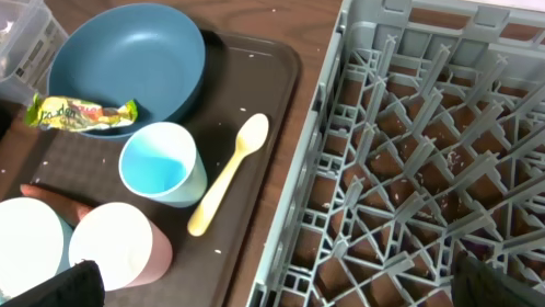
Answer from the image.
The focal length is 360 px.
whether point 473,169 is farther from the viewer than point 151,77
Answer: No.
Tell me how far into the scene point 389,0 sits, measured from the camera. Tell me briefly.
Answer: Approximately 15.2 in.
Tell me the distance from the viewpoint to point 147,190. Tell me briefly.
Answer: Its depth is about 13.8 in.
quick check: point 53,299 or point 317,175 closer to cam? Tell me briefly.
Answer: Going with point 53,299.
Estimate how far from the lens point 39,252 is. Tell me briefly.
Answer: Its depth is about 15.3 in.
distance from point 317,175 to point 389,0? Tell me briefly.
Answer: Around 8.1 in.
